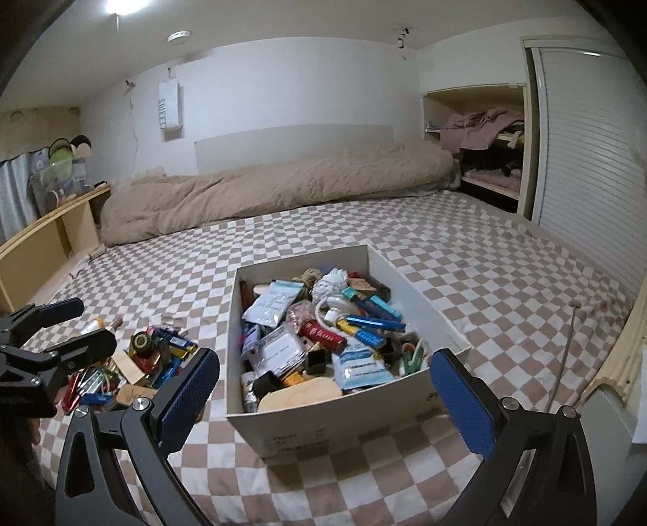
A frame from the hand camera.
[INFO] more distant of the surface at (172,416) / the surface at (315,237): the surface at (315,237)
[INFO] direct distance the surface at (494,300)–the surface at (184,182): 1.34 m
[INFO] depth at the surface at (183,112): 0.97 m
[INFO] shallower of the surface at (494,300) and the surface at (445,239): the surface at (494,300)
